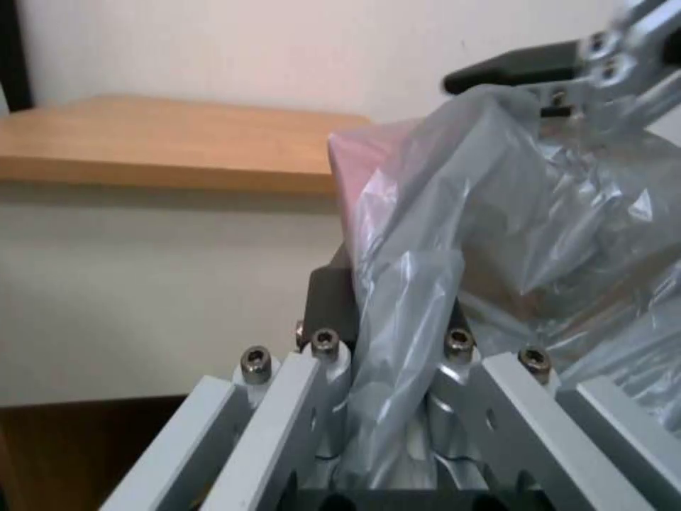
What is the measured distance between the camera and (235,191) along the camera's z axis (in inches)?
10.09

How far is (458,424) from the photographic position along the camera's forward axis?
9.4 cm

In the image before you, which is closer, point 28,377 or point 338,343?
point 338,343

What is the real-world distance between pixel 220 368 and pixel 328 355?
24.0 cm

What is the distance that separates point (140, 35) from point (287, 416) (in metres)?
0.566

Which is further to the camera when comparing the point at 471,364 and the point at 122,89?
the point at 122,89

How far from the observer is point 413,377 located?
91 mm

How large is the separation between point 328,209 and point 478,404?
20.2cm

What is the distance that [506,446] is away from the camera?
76 millimetres

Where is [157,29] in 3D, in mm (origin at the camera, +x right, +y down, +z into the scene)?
(-263, -243, 495)

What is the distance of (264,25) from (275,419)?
539 mm

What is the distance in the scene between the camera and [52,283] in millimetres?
255

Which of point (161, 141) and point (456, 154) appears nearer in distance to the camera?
point (456, 154)

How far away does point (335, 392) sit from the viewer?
0.092 m

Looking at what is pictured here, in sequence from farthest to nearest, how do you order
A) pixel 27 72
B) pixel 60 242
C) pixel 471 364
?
1. pixel 27 72
2. pixel 60 242
3. pixel 471 364

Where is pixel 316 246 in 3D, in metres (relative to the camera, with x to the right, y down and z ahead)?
(-0.020, -0.005, 0.284)

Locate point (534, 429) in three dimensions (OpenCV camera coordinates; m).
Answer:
(0.038, 0.025, 0.067)

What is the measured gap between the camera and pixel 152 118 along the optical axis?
369 millimetres

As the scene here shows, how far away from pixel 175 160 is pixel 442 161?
20.6cm

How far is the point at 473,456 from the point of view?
9.5cm

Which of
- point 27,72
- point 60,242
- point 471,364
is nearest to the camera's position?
point 471,364

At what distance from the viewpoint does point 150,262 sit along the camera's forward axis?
0.263 meters
